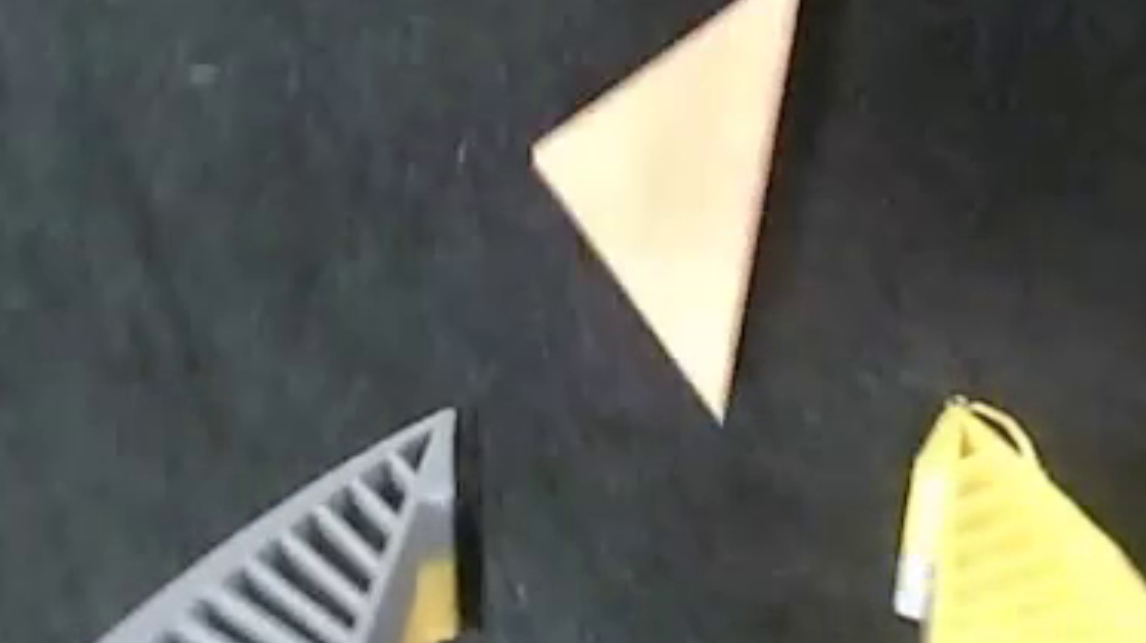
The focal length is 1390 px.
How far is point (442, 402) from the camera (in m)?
0.16
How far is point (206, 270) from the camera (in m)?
0.16
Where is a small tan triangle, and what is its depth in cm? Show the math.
Location: (684, 176)
Edge pixels: (534, 145), (766, 188)
Apparent span = sqrt((766 - 534)^2 + (188 - 145)^2) = 236 px
Real span ≈ 2.5 cm
Distance = focal length * real span / apparent span = 1390 * 2.5 / 236 = 14.7 cm
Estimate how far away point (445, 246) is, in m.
0.15
